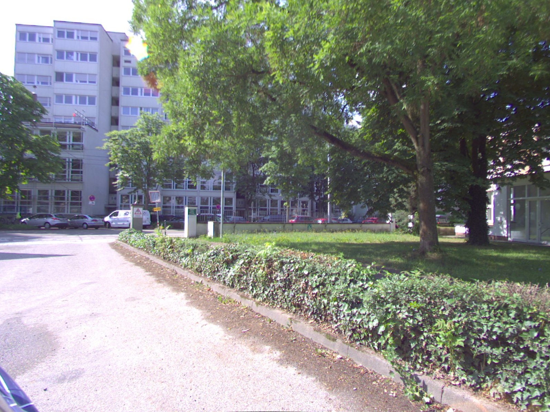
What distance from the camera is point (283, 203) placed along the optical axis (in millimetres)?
56124

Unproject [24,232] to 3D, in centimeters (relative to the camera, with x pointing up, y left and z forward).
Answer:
(-185, 1793, 2436)

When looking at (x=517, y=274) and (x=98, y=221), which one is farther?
(x=98, y=221)

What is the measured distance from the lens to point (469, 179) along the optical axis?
44.6ft

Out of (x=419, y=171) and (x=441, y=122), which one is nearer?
(x=441, y=122)

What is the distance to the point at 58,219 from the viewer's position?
31.6 meters

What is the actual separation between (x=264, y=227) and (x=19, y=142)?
28.2 metres

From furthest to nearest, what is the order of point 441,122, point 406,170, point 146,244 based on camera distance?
point 406,170 → point 146,244 → point 441,122

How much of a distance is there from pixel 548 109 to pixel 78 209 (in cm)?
4347

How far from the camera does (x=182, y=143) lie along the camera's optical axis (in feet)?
31.3

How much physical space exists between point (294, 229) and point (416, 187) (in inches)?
422

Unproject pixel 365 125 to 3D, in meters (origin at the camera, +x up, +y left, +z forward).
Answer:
(2.51, -2.92, 11.08)

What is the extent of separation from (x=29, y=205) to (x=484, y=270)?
45.1 meters

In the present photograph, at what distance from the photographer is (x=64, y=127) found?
4015cm

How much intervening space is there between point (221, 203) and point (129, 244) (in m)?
30.6

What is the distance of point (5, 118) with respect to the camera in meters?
28.3

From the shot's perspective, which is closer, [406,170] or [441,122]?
[441,122]

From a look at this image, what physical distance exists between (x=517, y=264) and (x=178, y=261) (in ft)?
28.8

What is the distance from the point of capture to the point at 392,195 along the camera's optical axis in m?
16.7

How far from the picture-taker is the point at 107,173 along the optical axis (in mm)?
46774

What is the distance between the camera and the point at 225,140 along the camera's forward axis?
23.2ft

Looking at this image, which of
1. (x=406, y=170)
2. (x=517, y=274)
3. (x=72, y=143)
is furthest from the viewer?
(x=72, y=143)

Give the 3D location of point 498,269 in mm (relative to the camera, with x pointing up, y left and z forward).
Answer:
(-1282, -4678, 7233)
